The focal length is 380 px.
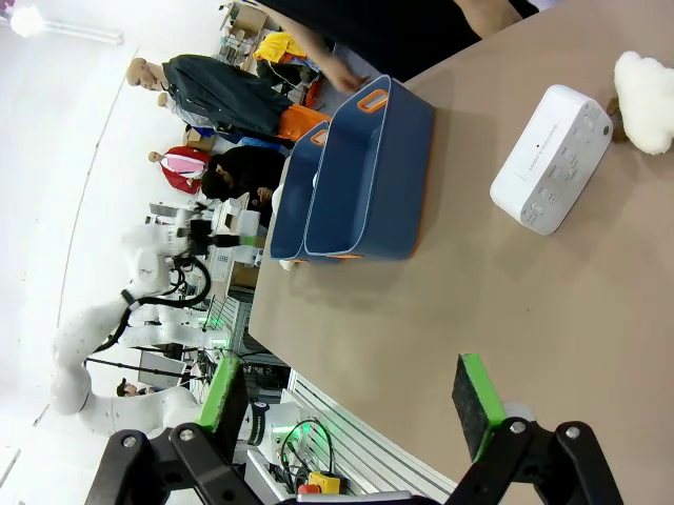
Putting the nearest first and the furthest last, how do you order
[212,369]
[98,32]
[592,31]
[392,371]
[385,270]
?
[592,31] < [392,371] < [385,270] < [212,369] < [98,32]

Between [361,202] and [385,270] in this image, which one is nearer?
[385,270]

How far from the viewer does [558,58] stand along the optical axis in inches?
13.89

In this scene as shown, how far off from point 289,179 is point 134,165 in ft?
13.899

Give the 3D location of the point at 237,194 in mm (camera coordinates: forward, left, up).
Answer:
(2757, 749, 491)

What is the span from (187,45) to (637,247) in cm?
488.8

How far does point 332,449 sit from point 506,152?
787mm

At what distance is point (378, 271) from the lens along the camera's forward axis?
23.86 inches

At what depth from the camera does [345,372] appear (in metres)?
0.622

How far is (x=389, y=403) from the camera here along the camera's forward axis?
0.505 meters

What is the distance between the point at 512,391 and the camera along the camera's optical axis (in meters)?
0.341

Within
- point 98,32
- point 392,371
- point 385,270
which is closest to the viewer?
point 392,371

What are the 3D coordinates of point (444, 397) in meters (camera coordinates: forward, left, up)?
(0.419, -0.126, -0.162)

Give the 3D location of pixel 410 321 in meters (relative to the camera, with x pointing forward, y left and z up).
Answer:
(0.510, -0.099, -0.084)

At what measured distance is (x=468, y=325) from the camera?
41.6cm

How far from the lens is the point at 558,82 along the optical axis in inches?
13.84

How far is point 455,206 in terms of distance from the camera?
0.477 meters

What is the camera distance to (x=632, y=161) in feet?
0.872

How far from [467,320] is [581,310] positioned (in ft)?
0.479

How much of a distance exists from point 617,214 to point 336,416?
2.598 feet

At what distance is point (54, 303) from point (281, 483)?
434.0 centimetres

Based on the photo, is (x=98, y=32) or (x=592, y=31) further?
(x=98, y=32)
